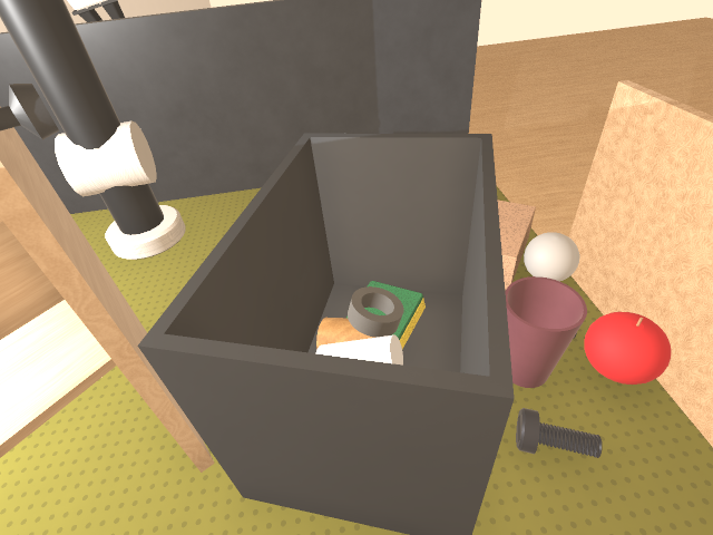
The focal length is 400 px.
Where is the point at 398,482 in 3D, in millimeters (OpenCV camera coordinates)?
(28, 144, 267)

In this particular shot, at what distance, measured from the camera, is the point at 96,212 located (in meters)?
0.802

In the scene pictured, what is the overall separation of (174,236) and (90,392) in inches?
11.44

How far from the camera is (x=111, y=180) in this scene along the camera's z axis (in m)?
0.590

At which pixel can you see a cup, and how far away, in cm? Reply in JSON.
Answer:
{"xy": [541, 311], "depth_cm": 42.0}

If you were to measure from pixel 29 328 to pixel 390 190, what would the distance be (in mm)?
521

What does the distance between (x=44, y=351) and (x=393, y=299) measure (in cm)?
45.7

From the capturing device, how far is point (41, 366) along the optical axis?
19.22 inches

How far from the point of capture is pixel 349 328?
38.4 centimetres

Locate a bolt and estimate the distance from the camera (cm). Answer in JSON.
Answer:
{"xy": [553, 436], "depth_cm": 35.7}

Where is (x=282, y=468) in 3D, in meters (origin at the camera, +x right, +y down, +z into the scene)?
(-0.055, 0.150, 0.297)

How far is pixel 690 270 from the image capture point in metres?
0.686

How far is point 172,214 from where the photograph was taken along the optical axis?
700 mm

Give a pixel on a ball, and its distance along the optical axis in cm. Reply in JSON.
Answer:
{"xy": [552, 256], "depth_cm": 50.0}

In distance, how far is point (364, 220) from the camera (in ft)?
1.606

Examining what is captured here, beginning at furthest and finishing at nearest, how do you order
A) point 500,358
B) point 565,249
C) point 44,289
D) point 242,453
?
point 44,289 > point 565,249 > point 242,453 > point 500,358

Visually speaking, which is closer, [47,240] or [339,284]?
[47,240]

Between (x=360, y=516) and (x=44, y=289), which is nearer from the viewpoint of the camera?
(x=360, y=516)

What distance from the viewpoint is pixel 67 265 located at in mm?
224

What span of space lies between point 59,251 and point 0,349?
0.437 m
